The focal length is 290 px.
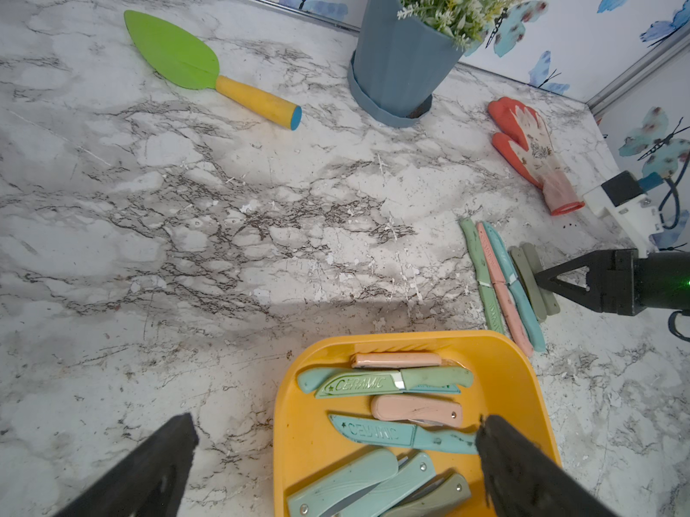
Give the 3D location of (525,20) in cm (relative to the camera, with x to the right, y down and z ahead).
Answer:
(33.3, -41.5, 56.4)

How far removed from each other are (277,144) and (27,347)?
0.917 ft

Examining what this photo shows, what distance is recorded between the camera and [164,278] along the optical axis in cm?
24.7

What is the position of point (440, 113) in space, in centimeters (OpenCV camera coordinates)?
(15.4, -22.0, 48.4)

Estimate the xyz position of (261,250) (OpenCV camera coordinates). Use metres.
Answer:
(-0.084, -0.007, 0.288)

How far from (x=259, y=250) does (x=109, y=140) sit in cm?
17.4

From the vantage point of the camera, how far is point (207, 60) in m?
0.339

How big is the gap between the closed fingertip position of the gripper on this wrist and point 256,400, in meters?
0.174

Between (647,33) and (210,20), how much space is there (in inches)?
33.32

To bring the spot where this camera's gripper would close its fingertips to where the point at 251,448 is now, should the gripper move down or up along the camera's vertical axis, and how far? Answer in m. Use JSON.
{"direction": "down", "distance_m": 0.092}

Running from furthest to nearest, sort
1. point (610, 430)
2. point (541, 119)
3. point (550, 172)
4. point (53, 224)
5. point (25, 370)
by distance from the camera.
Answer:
point (541, 119), point (550, 172), point (610, 430), point (53, 224), point (25, 370)

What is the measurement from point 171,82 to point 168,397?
0.998ft

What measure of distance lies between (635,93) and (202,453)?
41.02 inches

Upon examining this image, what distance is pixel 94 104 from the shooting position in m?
0.277

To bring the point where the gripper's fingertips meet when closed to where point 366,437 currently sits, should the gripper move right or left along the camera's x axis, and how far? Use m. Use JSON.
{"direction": "right", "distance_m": 0.023}

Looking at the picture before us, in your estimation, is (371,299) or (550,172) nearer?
(371,299)

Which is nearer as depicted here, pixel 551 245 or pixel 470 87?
pixel 551 245

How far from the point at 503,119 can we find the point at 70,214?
623mm

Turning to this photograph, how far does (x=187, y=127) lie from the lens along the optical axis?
0.306 metres

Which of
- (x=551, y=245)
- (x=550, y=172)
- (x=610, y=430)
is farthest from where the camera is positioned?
(x=550, y=172)

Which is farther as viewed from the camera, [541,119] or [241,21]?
[541,119]

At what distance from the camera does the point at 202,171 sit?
0.294 m

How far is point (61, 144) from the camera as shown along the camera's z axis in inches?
9.95

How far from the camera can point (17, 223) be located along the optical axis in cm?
22.1

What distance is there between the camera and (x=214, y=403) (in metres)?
0.230

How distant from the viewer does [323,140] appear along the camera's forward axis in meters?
0.368

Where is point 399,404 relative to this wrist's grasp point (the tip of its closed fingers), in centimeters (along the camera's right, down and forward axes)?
(5.3, 7.3, 17.1)
